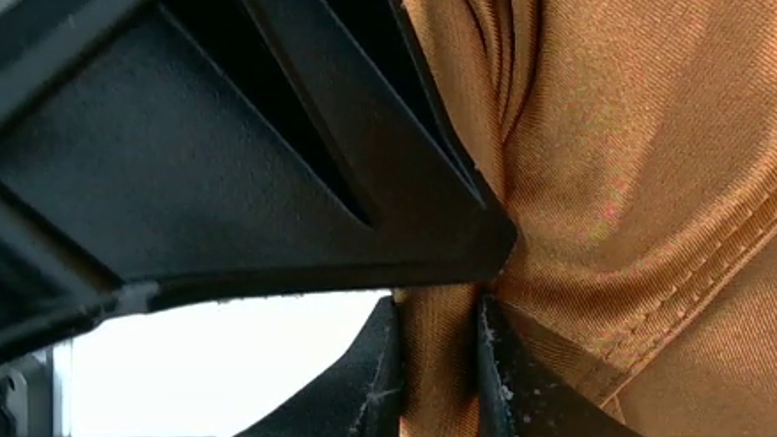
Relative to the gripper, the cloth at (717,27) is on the right.
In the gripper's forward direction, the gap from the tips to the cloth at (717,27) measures 1.8 cm.
